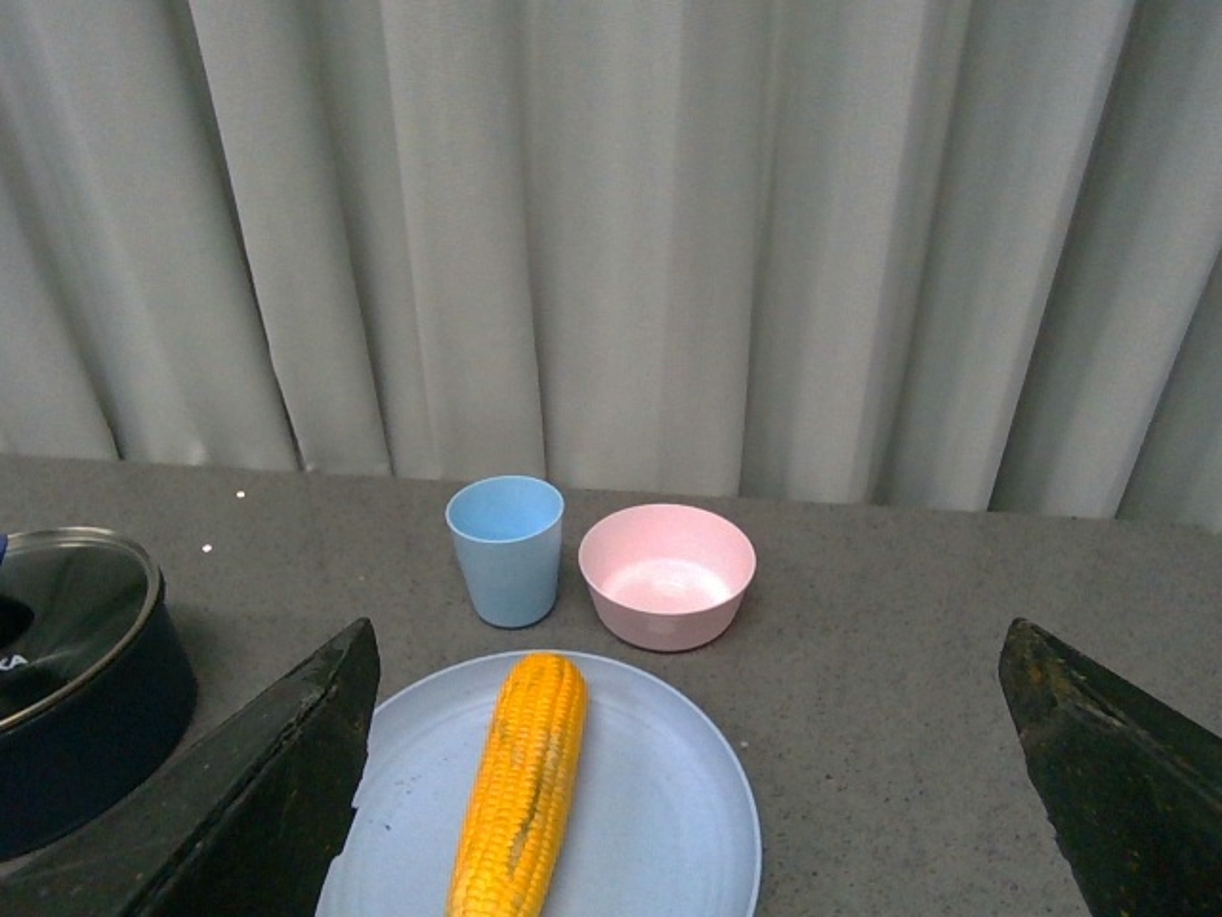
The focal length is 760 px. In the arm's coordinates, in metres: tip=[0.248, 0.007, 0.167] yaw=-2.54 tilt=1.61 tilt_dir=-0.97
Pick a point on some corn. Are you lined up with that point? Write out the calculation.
Corn: at (520, 803)
Where the gripper would land if it went straight down: below the image
Error right in the image ≈ -0.057 m
Error up in the image ≈ 0.158 m
Image right, in the arm's axes = (cos(yaw), sin(yaw)) = (cos(-2.54), sin(-2.54)) = (-0.824, -0.566)
Image up, in the arm's axes = (-sin(yaw), cos(yaw)) = (0.566, -0.824)
Move = error right * image right + error up * image up = -0.057 * (-0.824, -0.566) + 0.158 * (0.566, -0.824) = (0.136, -0.098) m
Target = tip + move = (0.248, 0.007) + (0.136, -0.098) = (0.384, -0.091) m
Length of the move = sqrt(0.136^2 + (-0.098)^2) = 0.168 m
Lined up (within 0.02 m)? 0.168 >= 0.02, so no
